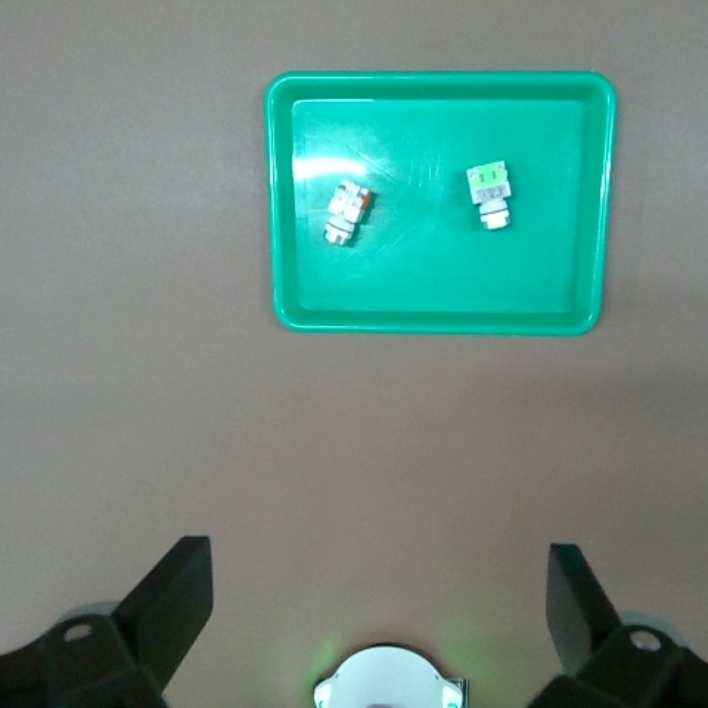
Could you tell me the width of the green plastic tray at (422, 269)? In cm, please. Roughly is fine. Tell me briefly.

The width across the green plastic tray at (422, 269) works out to 34 centimeters.

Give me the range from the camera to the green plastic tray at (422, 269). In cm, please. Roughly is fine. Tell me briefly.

Along the camera's viewing axis, the green plastic tray at (422, 269) is 60 centimeters out.

